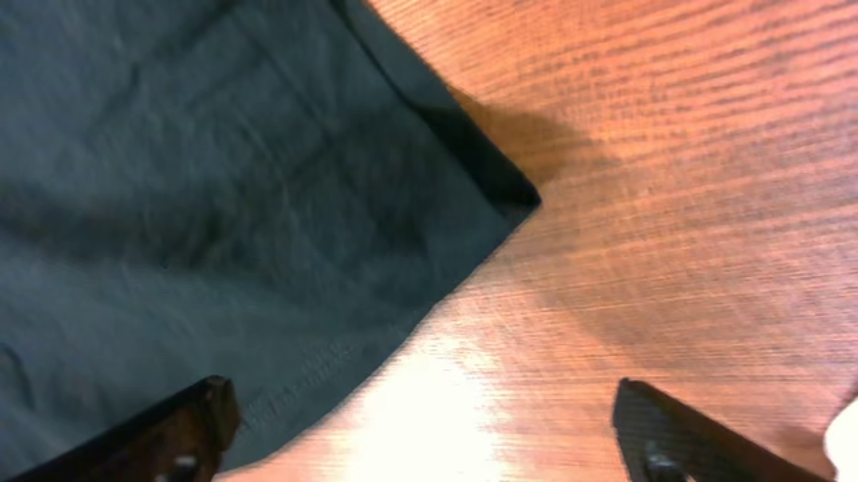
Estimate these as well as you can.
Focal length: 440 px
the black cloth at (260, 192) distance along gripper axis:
3 in.
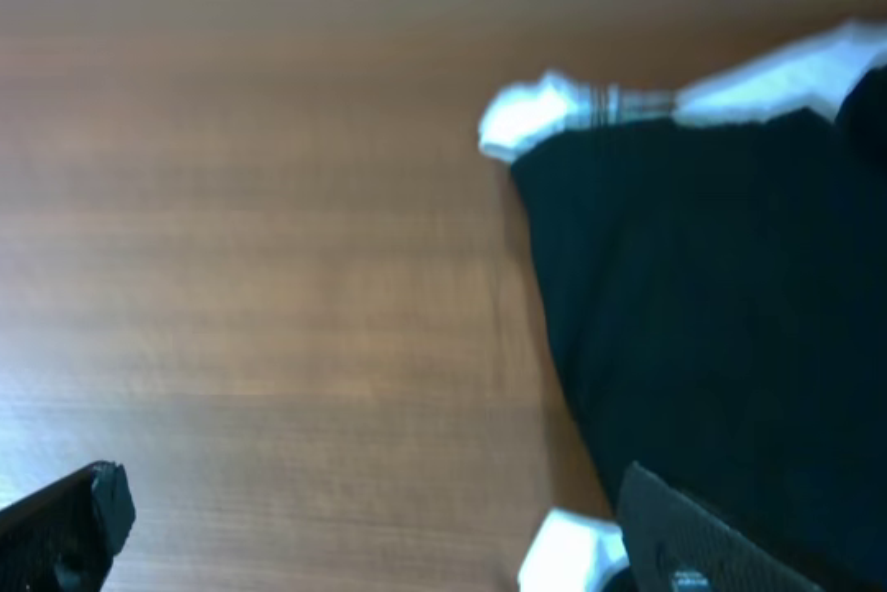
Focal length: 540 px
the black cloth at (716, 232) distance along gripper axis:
10 in.
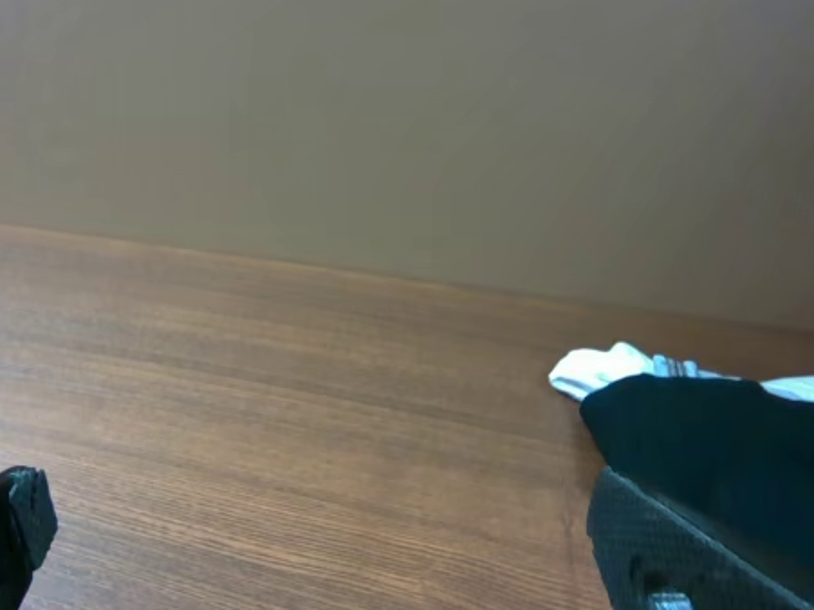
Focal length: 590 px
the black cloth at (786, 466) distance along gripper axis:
8 in.
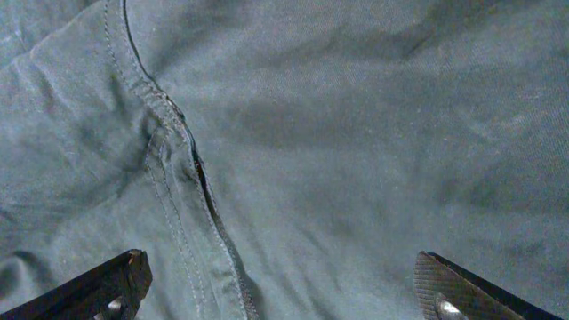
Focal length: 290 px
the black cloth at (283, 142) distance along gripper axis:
3 in.
